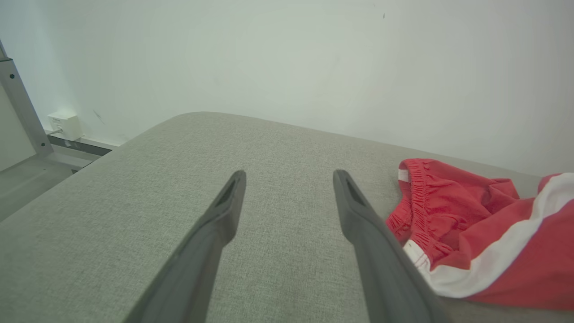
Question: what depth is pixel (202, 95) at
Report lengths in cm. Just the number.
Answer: 65.4

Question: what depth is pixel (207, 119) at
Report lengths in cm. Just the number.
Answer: 45.1

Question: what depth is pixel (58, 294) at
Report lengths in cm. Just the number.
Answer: 15.6

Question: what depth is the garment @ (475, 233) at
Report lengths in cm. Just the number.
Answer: 21.3

